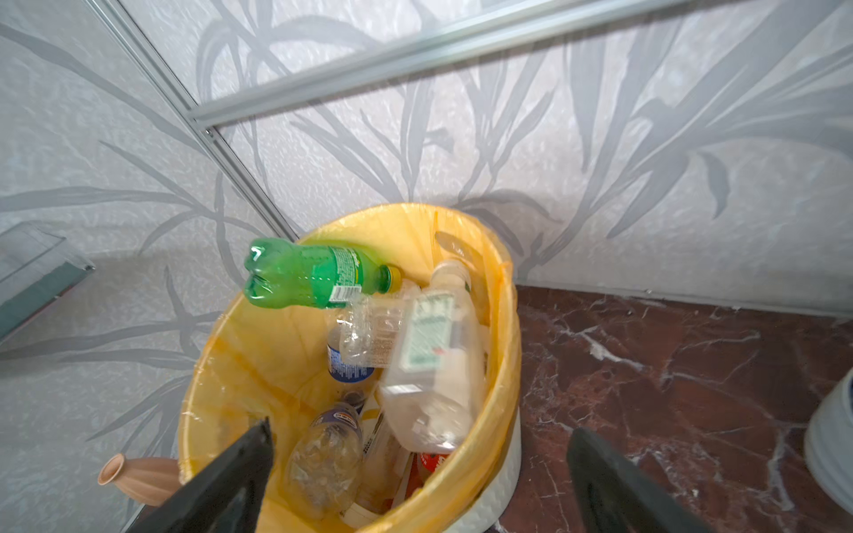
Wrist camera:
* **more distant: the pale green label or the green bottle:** The green bottle.
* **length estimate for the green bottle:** 0.158 meters.
